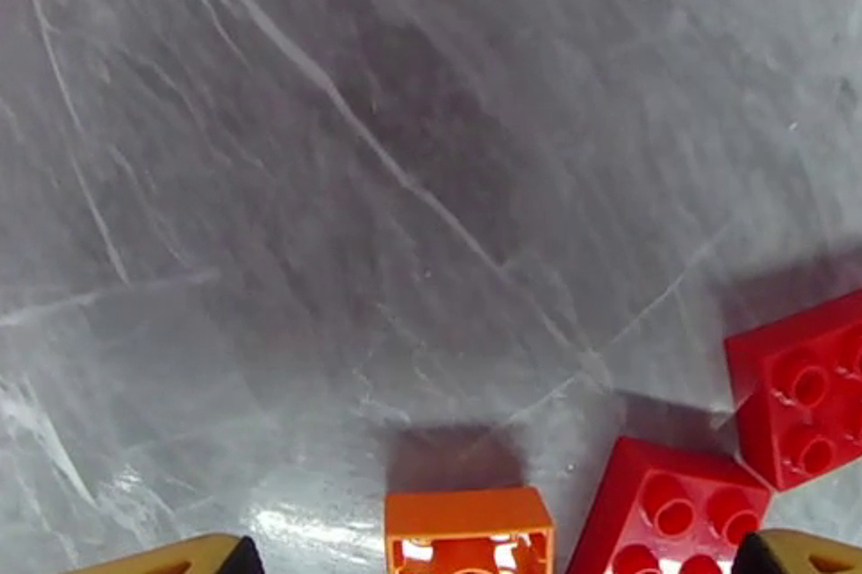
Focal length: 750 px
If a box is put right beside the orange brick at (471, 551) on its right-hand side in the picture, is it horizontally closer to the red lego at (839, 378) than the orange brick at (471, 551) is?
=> yes
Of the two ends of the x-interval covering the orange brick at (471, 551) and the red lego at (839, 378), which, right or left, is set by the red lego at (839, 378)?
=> right
